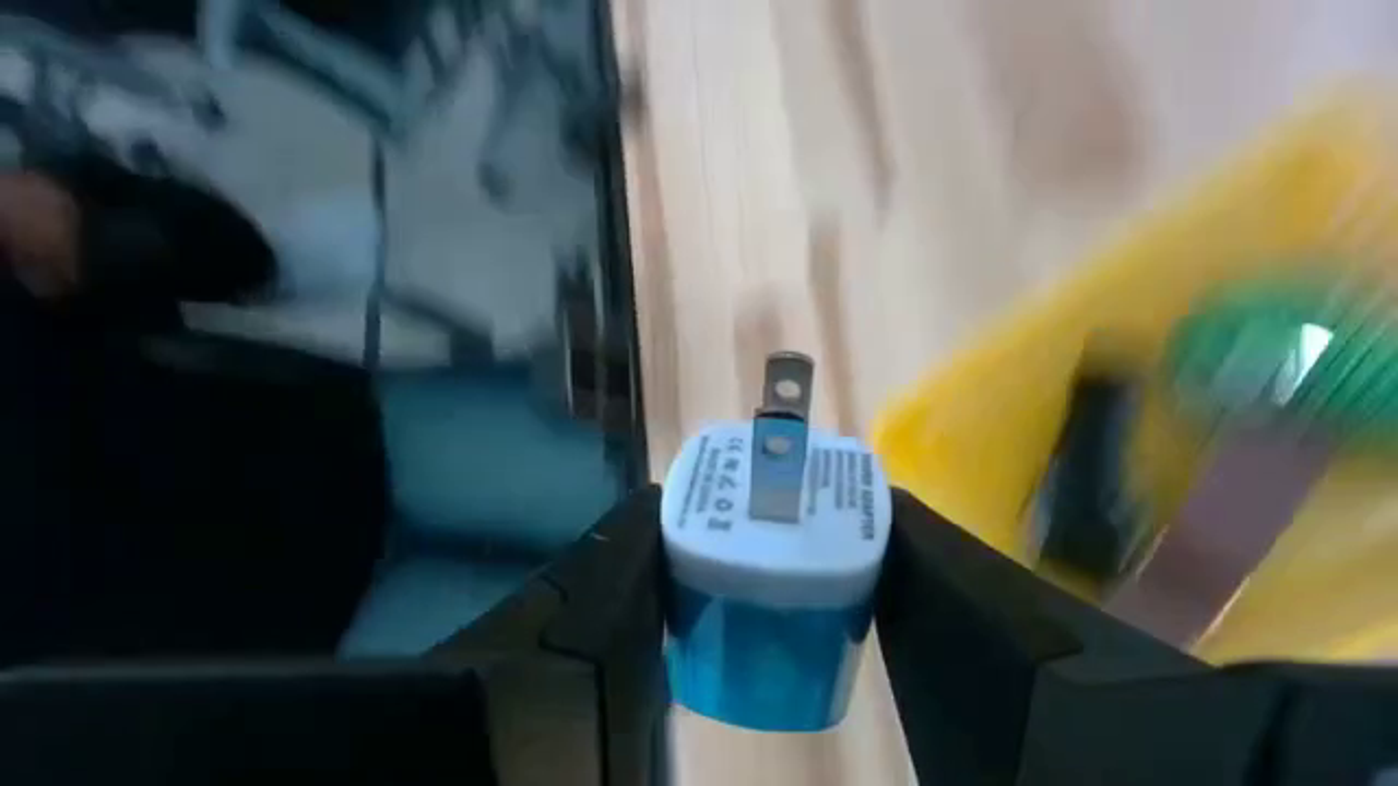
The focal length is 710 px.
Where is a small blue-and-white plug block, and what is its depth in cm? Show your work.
Position in the image: (769, 573)
Edges: (662, 543), (887, 543)
Span in pixels = 887 - 662 = 225 px
Physical span: about 2.7 cm
Distance = focal length * physical span / span in pixels = 710 * 2.7 / 225 = 8.5 cm
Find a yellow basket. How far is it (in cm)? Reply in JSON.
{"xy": [1136, 472], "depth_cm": 21.2}
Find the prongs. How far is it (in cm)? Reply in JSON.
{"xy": [780, 426], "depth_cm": 9.0}
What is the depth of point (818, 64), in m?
0.324
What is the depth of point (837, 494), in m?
0.091
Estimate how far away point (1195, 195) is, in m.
0.233
